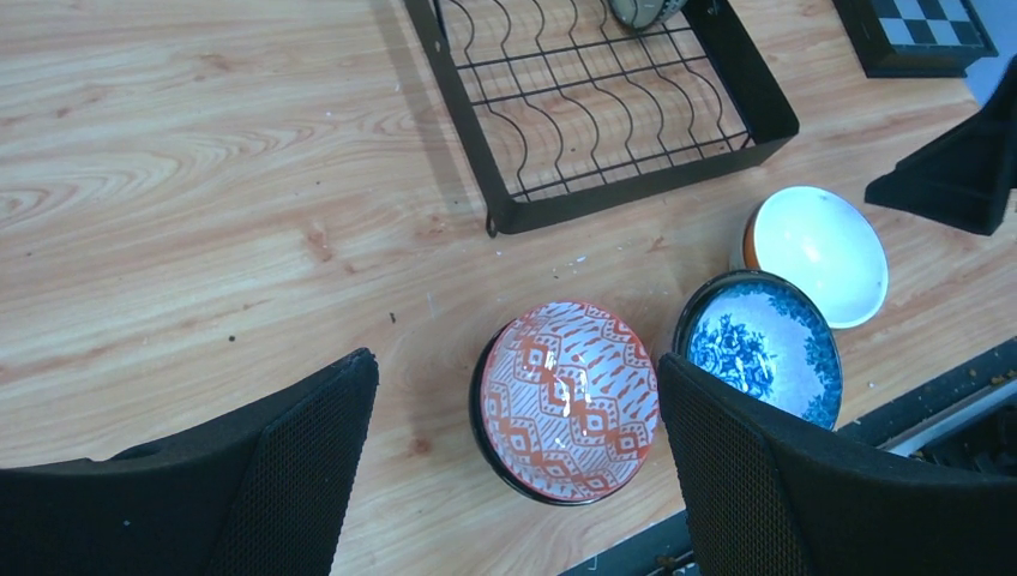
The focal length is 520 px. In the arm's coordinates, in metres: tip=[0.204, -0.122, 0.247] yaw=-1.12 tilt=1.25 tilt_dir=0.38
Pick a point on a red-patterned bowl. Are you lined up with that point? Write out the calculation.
Red-patterned bowl: at (571, 402)
Where the gripper would land if lowered straight down: (446, 437)
Gap right in the image ≈ 0.080 m
Gap up in the image ≈ 0.022 m
Image right, in the arm's axes = (cos(yaw), sin(yaw)) = (cos(-1.12), sin(-1.12)) = (0.436, -0.900)
Image up, in the arm's axes = (-sin(yaw), cos(yaw)) = (0.900, 0.436)
Move = gap right · image right + gap up · image up = 0.080 · (0.436, -0.900) + 0.022 · (0.900, 0.436) = (0.055, -0.062) m
New position = tip + move = (0.204, -0.122) + (0.055, -0.062) = (0.259, -0.184) m
Distance to move = √(0.055² + (-0.062)²) = 0.083 m
Lined up (within 0.02 m)? 0.083 ≥ 0.02, so no
